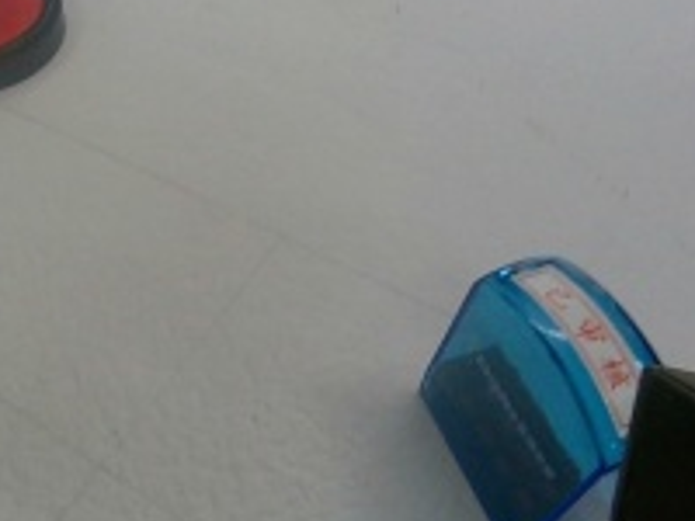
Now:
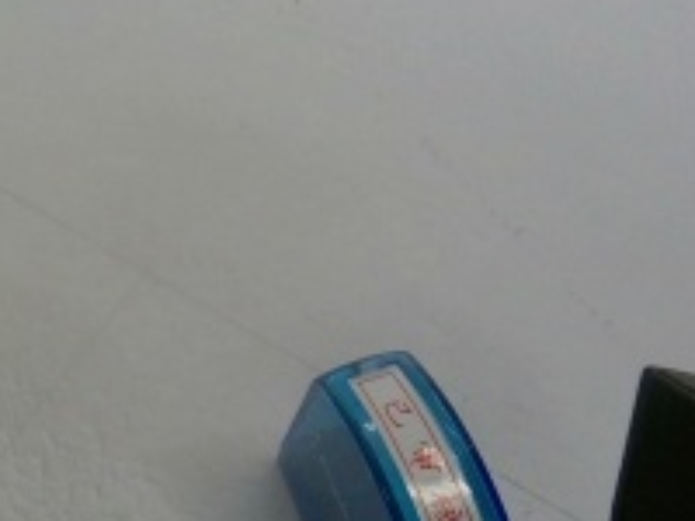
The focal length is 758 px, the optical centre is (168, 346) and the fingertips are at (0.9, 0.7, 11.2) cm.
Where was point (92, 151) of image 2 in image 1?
[223, 138]
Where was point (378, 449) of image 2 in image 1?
[545, 325]
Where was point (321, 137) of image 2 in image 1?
[432, 120]
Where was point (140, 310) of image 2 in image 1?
[279, 268]
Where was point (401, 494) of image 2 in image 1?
[572, 363]
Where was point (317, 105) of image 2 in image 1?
[426, 95]
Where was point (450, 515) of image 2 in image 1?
[619, 377]
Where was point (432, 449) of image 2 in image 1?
[596, 325]
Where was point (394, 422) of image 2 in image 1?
[557, 305]
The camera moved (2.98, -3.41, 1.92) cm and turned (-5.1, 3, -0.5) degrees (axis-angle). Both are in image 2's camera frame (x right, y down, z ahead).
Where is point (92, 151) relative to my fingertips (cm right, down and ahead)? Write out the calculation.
Same point in image 1: (223, 138)
Lens distortion: small
With the camera's turn undone = (223, 138) rotated by (5.1, -3, 0.5) degrees = (186, 64)
Parallax in x = 186 − 92 = 94 px
Pixels from centre = 186 − 168 = 18 px
Depth = (focal length × move right − pixels from centre × move ahead) / parallax = (758 × 2.98 − 18 × 1.92) / 94 = (2258.84 − 34.56) / 94 = 2224.28 / 94 = 23.7 cm
Right of the camera = (x − centre x) × depth / focal length = (92 − 168) × 23.7 / 758 = -2.4 cm
Down from the camera = (y − centre y) × depth / focal length = (151 − 346) × 23.7 / 758 = -6.1 cm
From the fingertips = (right, down, depth) − fingertips = (-2.4, -6.1, 23.7) − (0.9, 0.7, 11.2) = (-3.3, -6.8, 12.5) cm
Would closing now pinch that exact spot? no
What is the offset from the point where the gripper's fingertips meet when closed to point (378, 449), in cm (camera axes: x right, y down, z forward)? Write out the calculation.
Same point in image 1: (545, 325)
Lens distortion: small
With the camera's turn undone = (545, 325) rotated by (5.1, -3, 0.5) degrees = (499, 262)
Parallax in y = 262 − 449 = -187 px
Pixels from centre = 262 − 346 = -84 px
Depth = (focal length × move down − pixels from centre × move ahead) / parallax = (758 × (-3.41) − (-84) × 1.92) / (-187) = (-2584.78 − (-161.28)) / (-187) = -2423.5 / (-187) = 13.0 cm
Right of the camera = (x − centre x) × depth / focal length = (378 − 168) × 13.0 / 758 = 3.6 cm
Down from the camera = (y − centre y) × depth / focal length = (449 − 346) × 13.0 / 758 = 1.8 cm
From the fingertips = (right, down, depth) − fingertips = (3.6, 1.8, 13.0) − (0.9, 0.7, 11.2) = (2.7, 1.1, 1.8) cm
Would closing now pinch that exact spot? maybe
